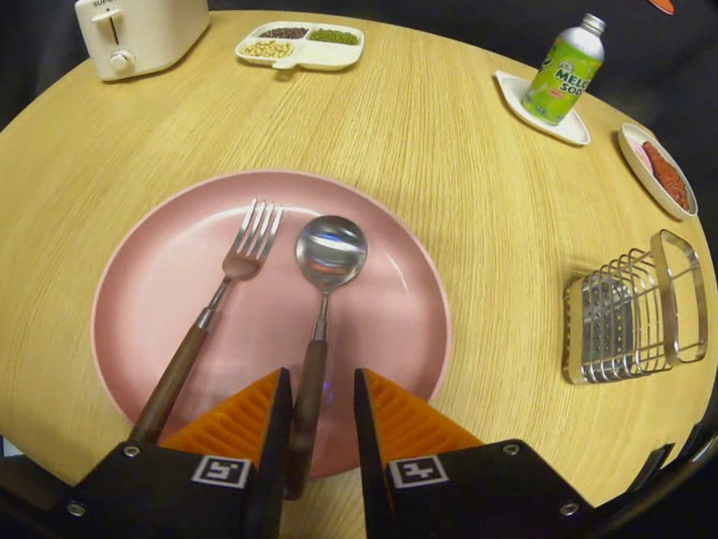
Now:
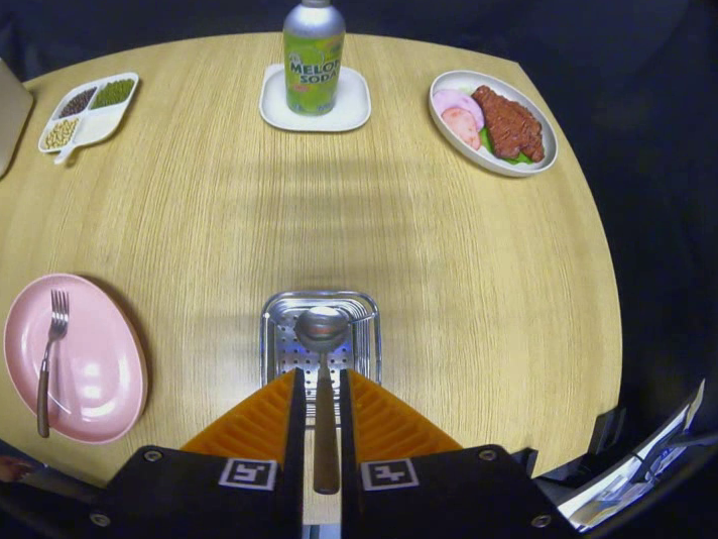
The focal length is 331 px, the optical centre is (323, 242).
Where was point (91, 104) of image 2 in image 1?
[308, 37]
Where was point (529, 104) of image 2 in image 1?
[674, 165]
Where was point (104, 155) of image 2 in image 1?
[334, 84]
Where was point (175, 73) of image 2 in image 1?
[397, 45]
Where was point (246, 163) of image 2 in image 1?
[507, 140]
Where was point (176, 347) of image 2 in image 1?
[458, 311]
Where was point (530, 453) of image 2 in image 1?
[668, 448]
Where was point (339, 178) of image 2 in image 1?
[581, 179]
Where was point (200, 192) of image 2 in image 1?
[471, 149]
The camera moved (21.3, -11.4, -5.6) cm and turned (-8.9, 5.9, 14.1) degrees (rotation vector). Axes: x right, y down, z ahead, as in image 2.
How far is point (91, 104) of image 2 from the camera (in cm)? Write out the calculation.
Same point in image 1: (308, 37)
Lens distortion: too large to triangulate
Depth by eye ≈ 36.3 cm
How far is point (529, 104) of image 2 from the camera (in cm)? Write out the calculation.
Same point in image 1: (674, 165)
Lens distortion: too large to triangulate
Depth by eye ≈ 38.2 cm
